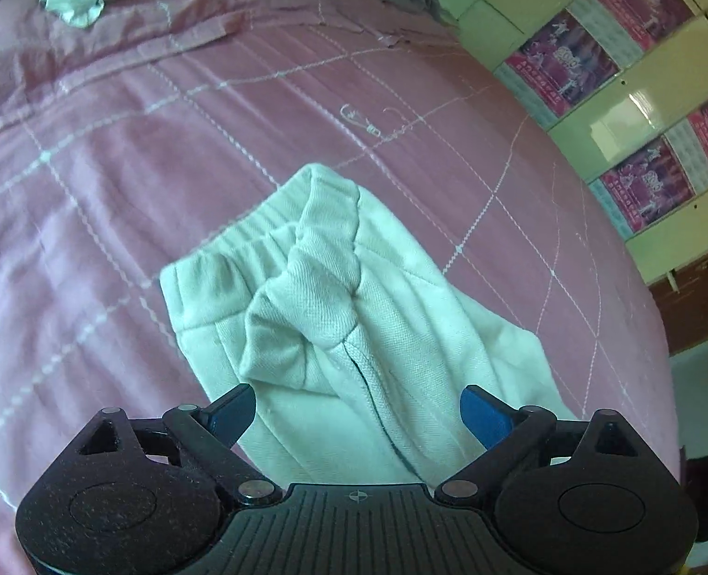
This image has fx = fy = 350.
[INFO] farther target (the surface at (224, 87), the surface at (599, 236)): the surface at (599, 236)
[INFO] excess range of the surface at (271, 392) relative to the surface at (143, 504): 13.3 cm
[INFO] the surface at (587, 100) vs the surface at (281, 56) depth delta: 84.3 cm
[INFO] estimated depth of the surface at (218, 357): 17.0 cm
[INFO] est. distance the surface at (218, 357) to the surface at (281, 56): 39.9 cm
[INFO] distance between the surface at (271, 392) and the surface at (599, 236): 102.6 cm
